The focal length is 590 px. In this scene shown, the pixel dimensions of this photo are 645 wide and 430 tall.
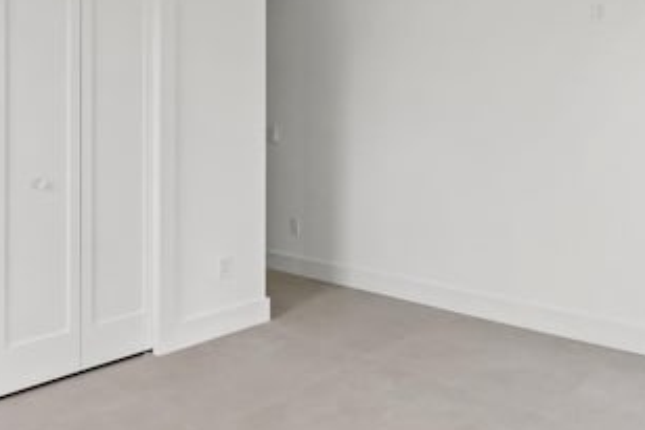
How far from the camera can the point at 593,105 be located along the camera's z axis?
10.2ft

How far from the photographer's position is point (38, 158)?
280 cm

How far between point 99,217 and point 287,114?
7.28ft

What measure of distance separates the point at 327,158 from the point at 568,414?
2725mm

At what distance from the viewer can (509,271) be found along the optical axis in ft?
11.8

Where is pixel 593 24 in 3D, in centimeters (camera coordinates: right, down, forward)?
(152, -107, 304)

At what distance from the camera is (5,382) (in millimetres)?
2798

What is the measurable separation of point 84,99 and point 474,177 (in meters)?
2.29

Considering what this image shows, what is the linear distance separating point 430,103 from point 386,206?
82 cm

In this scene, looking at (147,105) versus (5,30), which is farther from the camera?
(147,105)

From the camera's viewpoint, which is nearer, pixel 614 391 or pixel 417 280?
pixel 614 391

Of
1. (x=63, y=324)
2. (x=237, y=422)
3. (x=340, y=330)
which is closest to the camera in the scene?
(x=237, y=422)

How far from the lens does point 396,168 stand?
4167 millimetres

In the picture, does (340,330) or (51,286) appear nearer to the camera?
(51,286)

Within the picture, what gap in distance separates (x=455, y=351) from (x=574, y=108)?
4.97ft

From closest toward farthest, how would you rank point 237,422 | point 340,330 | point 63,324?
point 237,422, point 63,324, point 340,330

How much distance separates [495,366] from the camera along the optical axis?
2965 millimetres

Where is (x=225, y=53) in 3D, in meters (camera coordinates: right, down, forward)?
(-0.54, -0.94, 3.38)

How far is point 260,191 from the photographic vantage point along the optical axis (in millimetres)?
3679

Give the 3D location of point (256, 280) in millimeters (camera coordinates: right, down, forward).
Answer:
(-371, 372, 3677)

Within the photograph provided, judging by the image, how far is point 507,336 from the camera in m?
3.39

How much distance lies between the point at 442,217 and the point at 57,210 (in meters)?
2.28

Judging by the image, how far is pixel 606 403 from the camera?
99.0 inches
